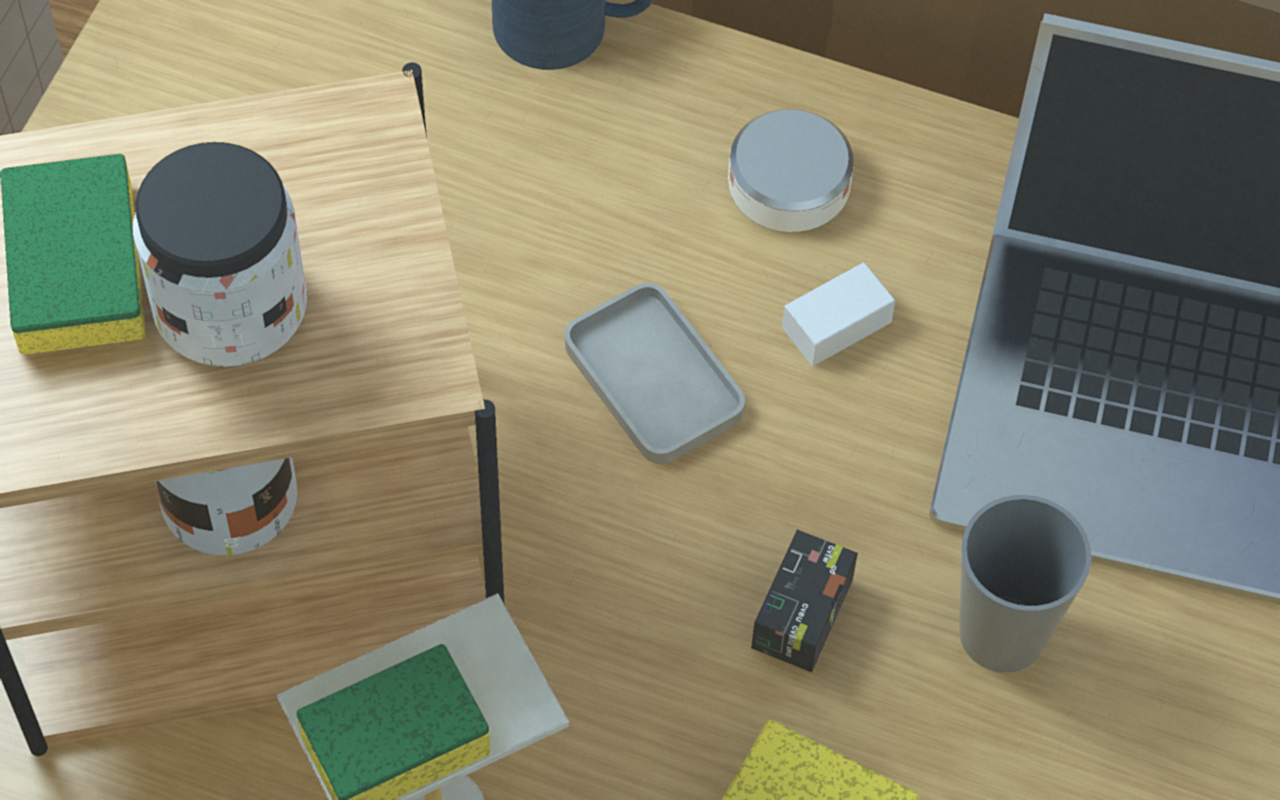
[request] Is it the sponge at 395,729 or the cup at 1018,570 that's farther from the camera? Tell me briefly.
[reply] Looks like the cup.
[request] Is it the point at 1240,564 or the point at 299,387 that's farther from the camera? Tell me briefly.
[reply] Looks like the point at 1240,564.
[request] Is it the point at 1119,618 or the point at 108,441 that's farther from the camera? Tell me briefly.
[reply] Looks like the point at 1119,618.
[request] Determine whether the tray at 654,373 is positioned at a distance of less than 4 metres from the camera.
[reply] Yep.
